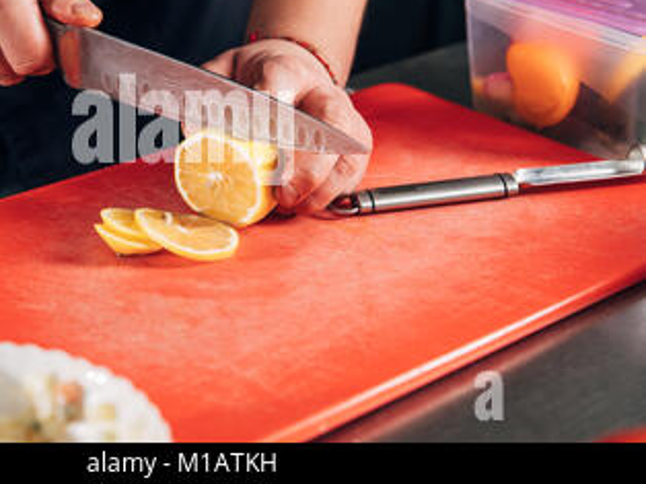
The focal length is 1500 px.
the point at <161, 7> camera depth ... 46.7 inches
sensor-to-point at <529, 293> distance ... 34.0 inches
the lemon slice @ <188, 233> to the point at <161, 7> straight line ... 12.9 inches
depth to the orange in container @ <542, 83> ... 41.6 inches
